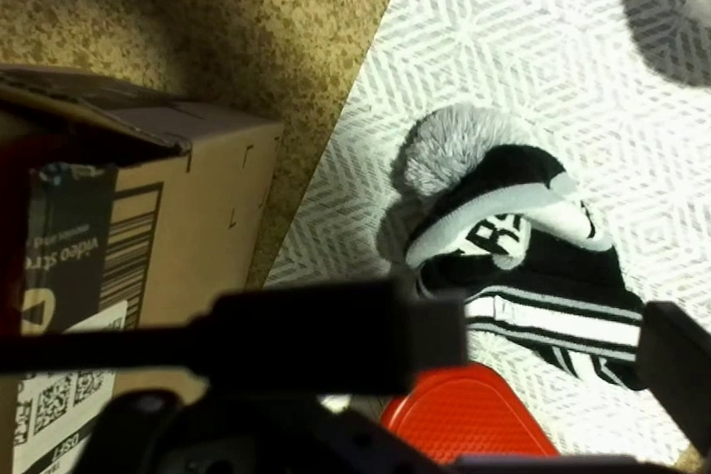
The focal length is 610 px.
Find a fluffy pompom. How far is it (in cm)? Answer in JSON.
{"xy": [463, 129], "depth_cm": 38.3}
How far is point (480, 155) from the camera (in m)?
0.374
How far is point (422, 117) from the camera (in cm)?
43.0
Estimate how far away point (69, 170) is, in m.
0.191
